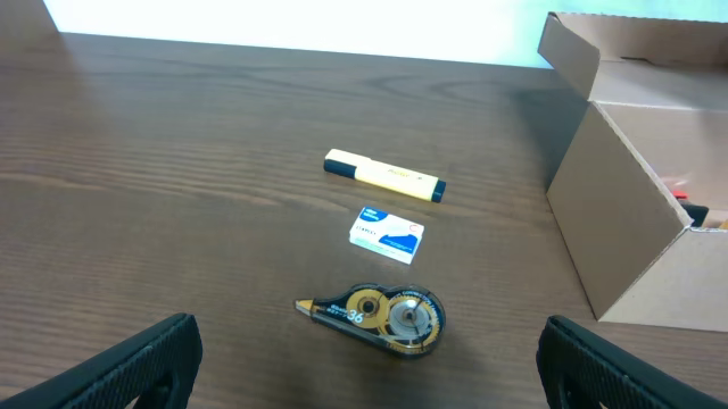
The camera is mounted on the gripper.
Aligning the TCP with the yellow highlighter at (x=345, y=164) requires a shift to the left.
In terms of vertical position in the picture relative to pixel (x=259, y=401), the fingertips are further up.
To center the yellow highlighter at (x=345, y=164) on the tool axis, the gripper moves 20 millimeters left and 47 millimeters down.
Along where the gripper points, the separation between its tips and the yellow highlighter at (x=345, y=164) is 261 millimeters.
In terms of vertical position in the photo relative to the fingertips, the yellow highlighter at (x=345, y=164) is further up.
